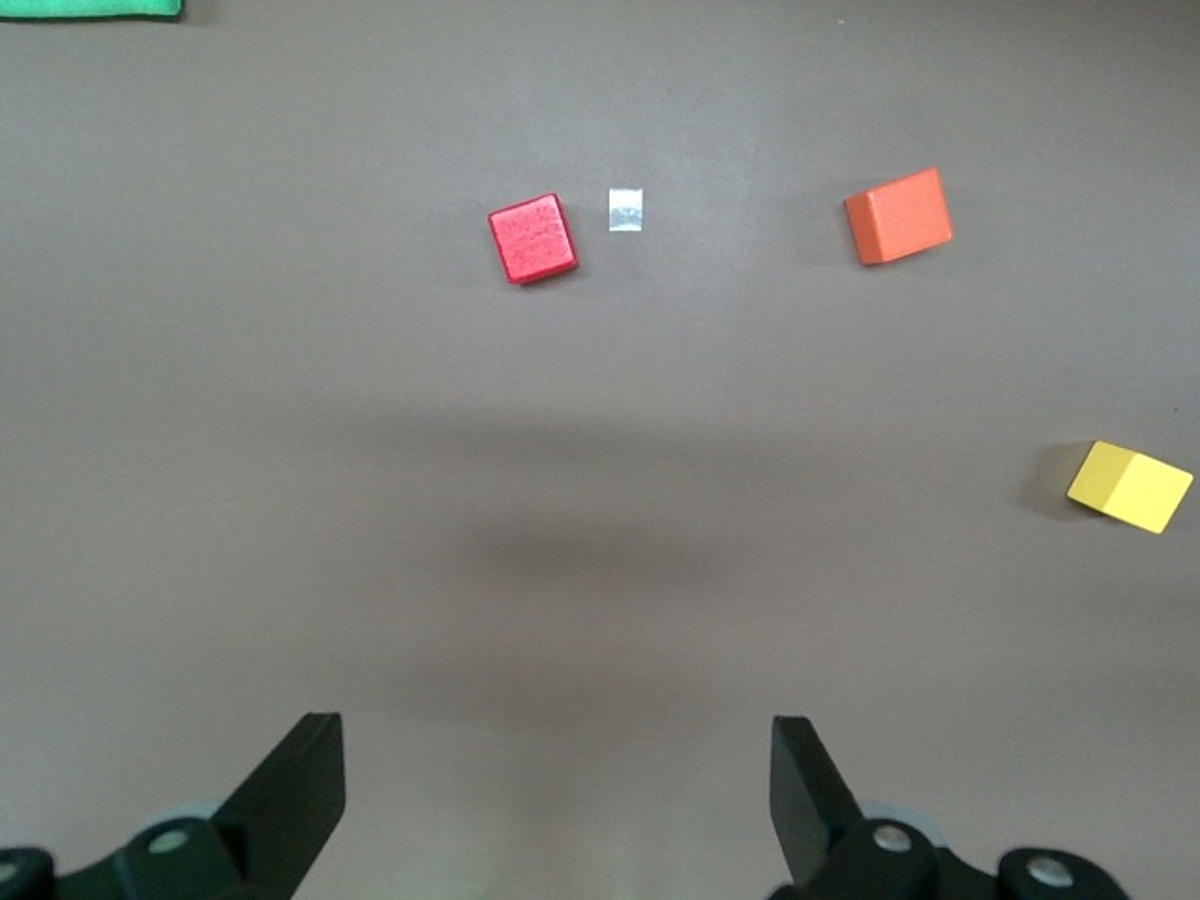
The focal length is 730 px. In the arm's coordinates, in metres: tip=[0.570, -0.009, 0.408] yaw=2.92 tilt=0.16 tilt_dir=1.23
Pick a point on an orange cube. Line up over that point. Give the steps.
Orange cube: at (897, 216)
Spot straight below the gripper: (602, 405)
Gap right in the picture ≈ 0.203 m
Gap up in the picture ≈ 0.134 m
Picture right, in the arm's axes = (cos(yaw), sin(yaw)) = (cos(2.92), sin(2.92)) = (-0.976, 0.220)
Picture up, in the arm's axes = (-sin(yaw), cos(yaw)) = (-0.220, -0.976)
Move = gap right × picture right + gap up × picture up = 0.203 × (-0.976, 0.220) + 0.134 × (-0.220, -0.976) = (-0.228, -0.086) m
Goal = tip + move = (0.570, -0.009) + (-0.228, -0.086) = (0.342, -0.095) m
Length of the move = √((-0.228)² + (-0.086)²) = 0.244 m
Lined up to begin with (within 0.02 m)? 0.244 ≥ 0.02, so no
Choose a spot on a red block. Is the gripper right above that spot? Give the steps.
Red block: at (531, 233)
Spot straight below the gripper: (602, 405)
Gap right in the picture ≈ -0.045 m
Gap up in the picture ≈ 0.127 m
Picture right, in the arm's axes = (cos(yaw), sin(yaw)) = (cos(2.92), sin(2.92)) = (-0.976, 0.220)
Picture up, in the arm's axes = (-sin(yaw), cos(yaw)) = (-0.220, -0.976)
Move = gap right × picture right + gap up × picture up = -0.045 × (-0.976, 0.220) + 0.127 × (-0.220, -0.976) = (0.016, -0.134) m
Goal = tip + move = (0.570, -0.009) + (0.016, -0.134) = (0.586, -0.143) m
Length of the move = √(0.016² + (-0.134)²) = 0.135 m
Lined up (within 0.02 m)? 0.135 ≥ 0.02, so no
